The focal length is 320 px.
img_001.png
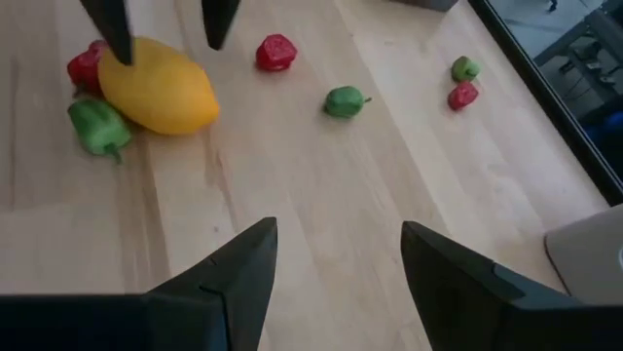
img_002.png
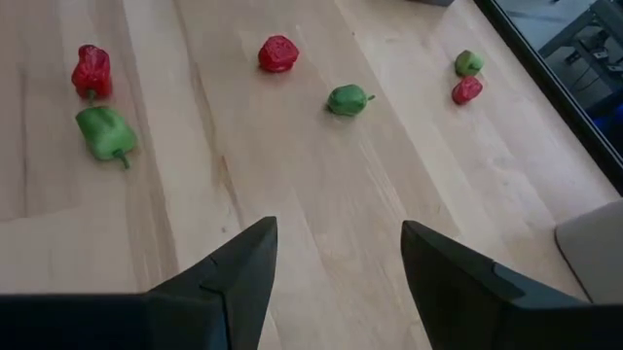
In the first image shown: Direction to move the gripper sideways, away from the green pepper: right.
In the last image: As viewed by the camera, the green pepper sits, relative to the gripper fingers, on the left.
